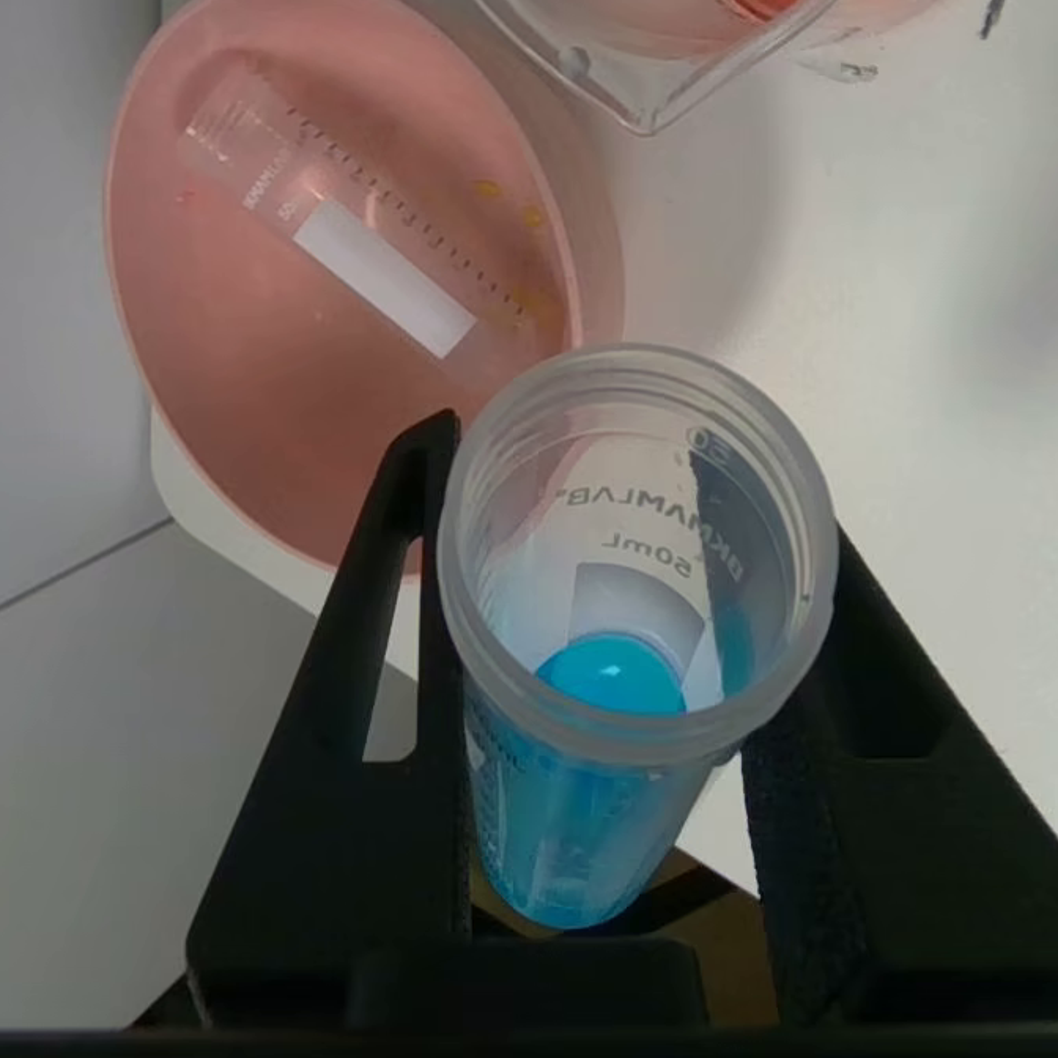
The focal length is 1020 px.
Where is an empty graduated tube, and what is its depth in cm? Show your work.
Position in the image: (348, 224)
Opposite edges: (337, 276), (404, 194)
Size in pixels = sqrt((404 - 337)**2 + (276 - 194)**2) = 106 px
True size ~ 2.9 cm
Distance from the camera = focal length * true size / size in pixels = 1020 * 2.9 / 106 = 27.9 cm
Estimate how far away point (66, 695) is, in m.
0.452
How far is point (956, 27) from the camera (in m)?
0.224
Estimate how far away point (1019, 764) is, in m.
0.283
